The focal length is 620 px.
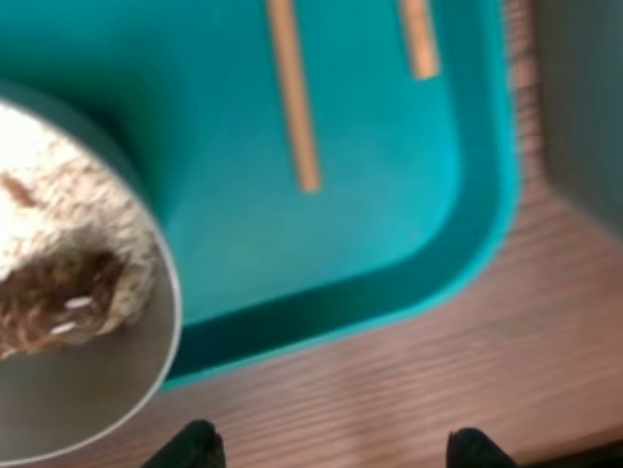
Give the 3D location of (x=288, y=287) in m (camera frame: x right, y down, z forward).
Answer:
(-0.008, 0.019, 0.224)

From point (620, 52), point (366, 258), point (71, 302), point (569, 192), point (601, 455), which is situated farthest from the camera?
point (601, 455)

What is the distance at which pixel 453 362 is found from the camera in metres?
0.253

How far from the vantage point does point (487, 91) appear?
18.3 centimetres

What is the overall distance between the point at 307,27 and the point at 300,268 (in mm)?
83

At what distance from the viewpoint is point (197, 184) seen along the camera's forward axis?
0.662ft

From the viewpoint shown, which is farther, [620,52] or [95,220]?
[95,220]

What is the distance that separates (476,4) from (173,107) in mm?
94

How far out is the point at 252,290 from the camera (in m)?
0.224

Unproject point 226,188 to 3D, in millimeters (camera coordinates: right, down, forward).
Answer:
(-28, -15, 203)

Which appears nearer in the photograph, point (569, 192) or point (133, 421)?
point (569, 192)

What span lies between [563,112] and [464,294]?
0.082 meters

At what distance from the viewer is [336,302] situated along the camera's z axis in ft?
0.729

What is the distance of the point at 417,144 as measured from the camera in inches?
7.97

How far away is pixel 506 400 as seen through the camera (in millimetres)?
267

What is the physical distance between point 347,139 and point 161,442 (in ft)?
0.494

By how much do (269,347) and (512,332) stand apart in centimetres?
10.1

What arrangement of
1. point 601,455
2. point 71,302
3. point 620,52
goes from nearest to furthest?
point 620,52 → point 71,302 → point 601,455

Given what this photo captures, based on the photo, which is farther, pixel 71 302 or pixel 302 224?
pixel 302 224

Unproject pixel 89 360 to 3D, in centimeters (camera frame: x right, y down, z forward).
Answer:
(-7.3, 4.2, 20.5)

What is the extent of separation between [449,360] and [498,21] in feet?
0.455

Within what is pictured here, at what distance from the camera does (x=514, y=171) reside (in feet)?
0.637

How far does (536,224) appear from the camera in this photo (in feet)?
0.739
